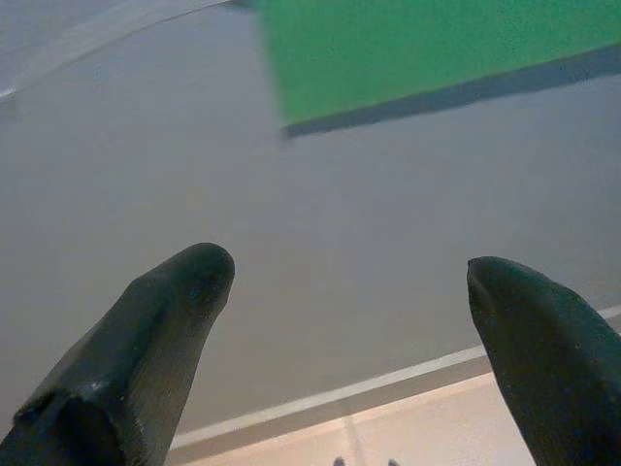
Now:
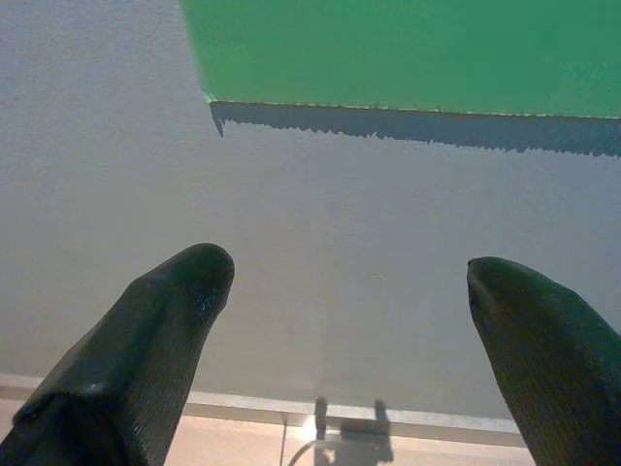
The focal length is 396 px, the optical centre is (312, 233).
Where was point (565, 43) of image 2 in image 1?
[466, 18]
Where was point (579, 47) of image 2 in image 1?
[473, 19]
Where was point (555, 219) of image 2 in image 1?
[492, 126]
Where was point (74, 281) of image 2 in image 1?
hidden
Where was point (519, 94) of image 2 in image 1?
[452, 51]
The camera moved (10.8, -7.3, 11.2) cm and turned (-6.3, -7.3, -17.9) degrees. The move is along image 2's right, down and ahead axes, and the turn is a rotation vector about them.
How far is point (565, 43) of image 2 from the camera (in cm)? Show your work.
In image 1: (466, 18)
Lens distortion: small
Corrected for the turn = (466, 18) rotated by (6.3, 7.3, 17.9) degrees = (616, 16)
Disparity in x = 616 - 565 = 51 px
Pixels from centre = 616 - 312 = 304 px
Depth = (focal length * move right - pixels from centre * move ahead) / disparity = (396 * 10.8 - 304 * 11.2) / 51 = (4276.8 - 3404.8) / 51 = 872 / 51 = 17.1 cm
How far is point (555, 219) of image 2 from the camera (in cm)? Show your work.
In image 1: (492, 126)
Lens distortion: small
Corrected for the turn = (492, 126) rotated by (6.3, 7.3, 17.9) degrees = (598, 145)
Disparity in y = 145 - 219 = -74 px
Pixels from centre = 145 - 233 = -88 px
Depth = (focal length * move down - pixels from centre * move ahead) / disparity = (396 * (-7.3) - (-88) * 11.2) / (-74) = (-2890.8 - (-985.6)) / (-74) = -1905.2 / (-74) = 25.7 cm
